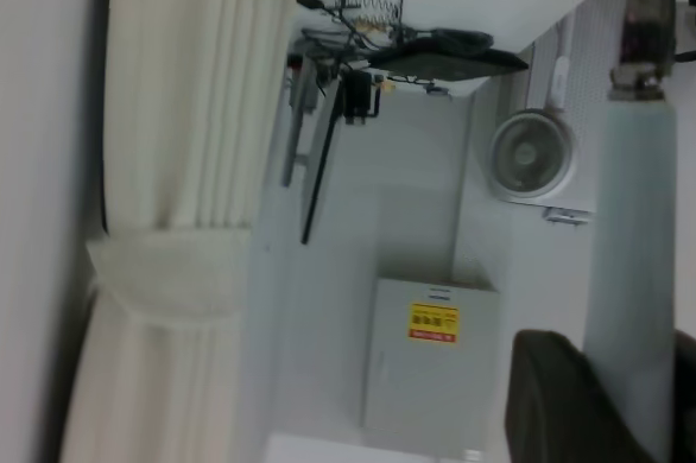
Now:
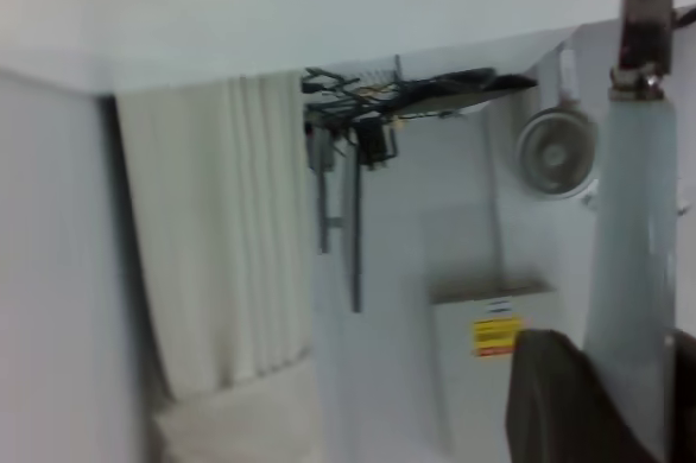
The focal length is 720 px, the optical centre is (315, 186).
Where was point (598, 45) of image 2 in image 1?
[595, 56]
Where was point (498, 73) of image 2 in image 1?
[494, 44]
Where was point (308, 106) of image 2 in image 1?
[302, 31]
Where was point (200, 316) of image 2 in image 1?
[152, 152]
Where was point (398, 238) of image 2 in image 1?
[359, 206]
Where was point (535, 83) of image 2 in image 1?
[526, 68]
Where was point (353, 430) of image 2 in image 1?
[271, 381]
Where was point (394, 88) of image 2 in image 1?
[391, 32]
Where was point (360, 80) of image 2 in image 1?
[361, 7]
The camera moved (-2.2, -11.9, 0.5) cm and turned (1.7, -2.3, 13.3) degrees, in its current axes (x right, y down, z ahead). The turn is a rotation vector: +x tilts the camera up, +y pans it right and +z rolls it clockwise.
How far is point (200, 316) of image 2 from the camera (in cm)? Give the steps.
In image 1: (152, 152)
Lens distortion: small
Corrected for the turn = (152, 152) rotated by (-1.7, 2.3, -13.3) degrees = (181, 208)
Parallax in y = 208 - 316 = -108 px
Pixels from centre = 208 - 186 = 22 px
Depth = (focal length · move down - pixels from centre · move ahead) / parallax = (720 · (-11.9) - 22 · 0.5) / (-108) = (-8568 - 11) / (-108) = -8579 / (-108) = 79.4 cm
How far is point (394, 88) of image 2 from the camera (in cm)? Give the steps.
In image 1: (391, 32)
Lens distortion: small
Corrected for the turn = (391, 32) rotated by (-1.7, 2.3, -13.3) degrees = (385, 37)
Parallax in y = 37 - 88 = -51 px
Pixels from centre = 37 - 186 = -149 px
Depth = (focal length · move down - pixels from centre · move ahead) / parallax = (720 · (-11.9) - (-149) · 0.5) / (-51) = (-8568 - (-74.5)) / (-51) = -8493.5 / (-51) = 166.5 cm
